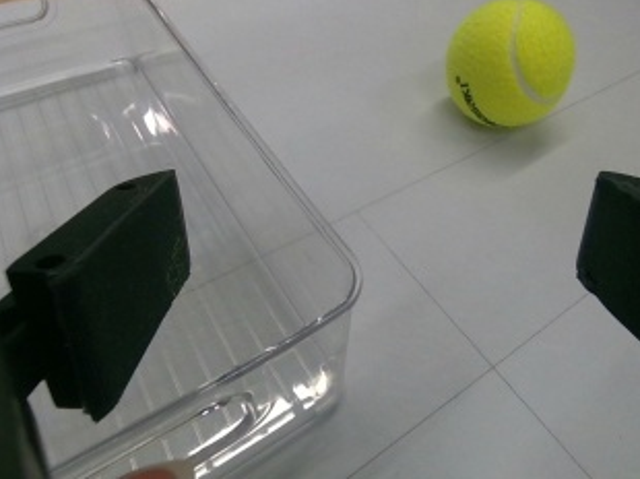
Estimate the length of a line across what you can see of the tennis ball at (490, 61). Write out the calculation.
Physical size ≈ 6.2 cm
Opposite edges: (446, 61), (572, 61)
Apparent size = 572 - 446 = 126 px
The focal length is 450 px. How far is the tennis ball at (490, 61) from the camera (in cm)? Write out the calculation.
Depth = focal length · physical size / apparent size = 450 · 6.2 / 126 = 22.1 cm
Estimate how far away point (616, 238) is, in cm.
8.3
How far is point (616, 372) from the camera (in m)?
0.172
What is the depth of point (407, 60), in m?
0.300
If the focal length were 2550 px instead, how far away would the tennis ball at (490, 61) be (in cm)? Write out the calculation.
Depth = focal length · physical size / apparent size = 2550 · 6.2 / 126 = 125.5 cm
